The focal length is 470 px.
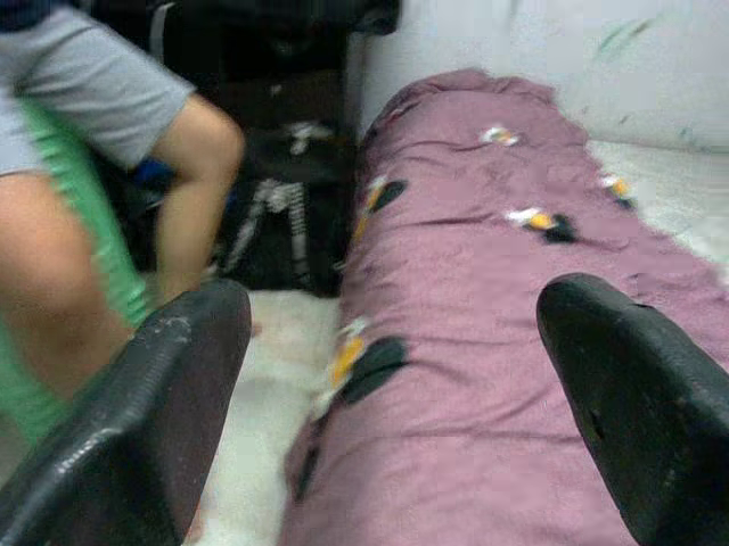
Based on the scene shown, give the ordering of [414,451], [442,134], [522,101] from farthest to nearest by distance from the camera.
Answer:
[522,101]
[442,134]
[414,451]

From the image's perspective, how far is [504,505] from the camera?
346mm

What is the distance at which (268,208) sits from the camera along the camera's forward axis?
1.132 metres

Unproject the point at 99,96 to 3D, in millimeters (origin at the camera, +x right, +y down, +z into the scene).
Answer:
(-419, -276, 730)

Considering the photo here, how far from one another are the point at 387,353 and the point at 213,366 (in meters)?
0.437

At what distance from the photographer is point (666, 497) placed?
0.063 metres

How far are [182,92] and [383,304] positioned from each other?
0.556 metres

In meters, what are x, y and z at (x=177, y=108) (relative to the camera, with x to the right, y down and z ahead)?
(-0.331, -0.285, 0.811)

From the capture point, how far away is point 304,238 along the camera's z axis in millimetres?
1166

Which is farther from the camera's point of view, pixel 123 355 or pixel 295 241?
pixel 295 241

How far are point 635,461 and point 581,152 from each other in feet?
3.958

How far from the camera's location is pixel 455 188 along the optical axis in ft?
2.886

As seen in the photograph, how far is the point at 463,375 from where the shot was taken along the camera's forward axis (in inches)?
18.29

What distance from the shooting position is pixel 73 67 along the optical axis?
702 millimetres

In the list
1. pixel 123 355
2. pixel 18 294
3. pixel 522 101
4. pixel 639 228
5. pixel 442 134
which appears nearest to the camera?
pixel 123 355

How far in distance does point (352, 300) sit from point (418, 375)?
25.1 centimetres

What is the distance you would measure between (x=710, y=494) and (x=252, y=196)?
114.5 cm

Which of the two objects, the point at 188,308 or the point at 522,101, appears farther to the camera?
the point at 522,101

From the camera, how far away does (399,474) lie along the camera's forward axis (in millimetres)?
376

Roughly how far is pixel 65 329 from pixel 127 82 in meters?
0.440

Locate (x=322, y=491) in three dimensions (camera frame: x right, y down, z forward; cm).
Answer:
(-3.9, 20.4, 42.4)

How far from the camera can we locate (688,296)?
630mm

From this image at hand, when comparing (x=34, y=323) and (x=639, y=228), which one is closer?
(x=34, y=323)
